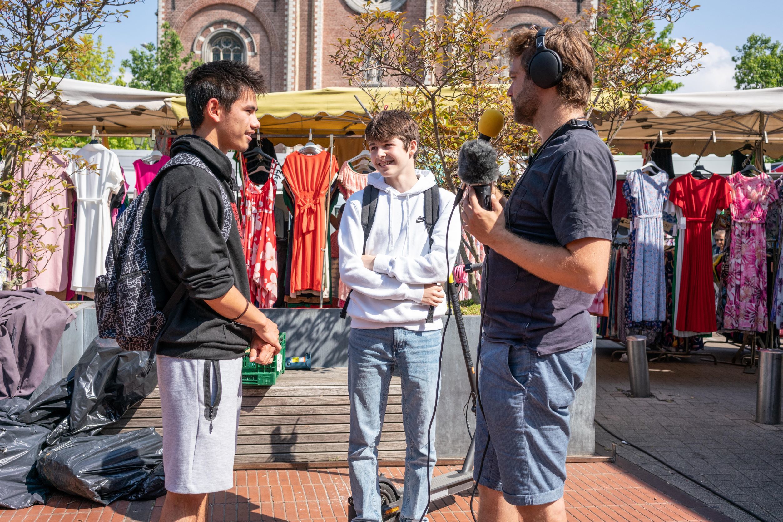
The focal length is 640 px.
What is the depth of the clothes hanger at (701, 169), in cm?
797.3
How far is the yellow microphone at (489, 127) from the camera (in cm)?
229.7
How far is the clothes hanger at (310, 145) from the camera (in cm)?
673.0
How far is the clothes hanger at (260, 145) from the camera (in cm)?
683.6
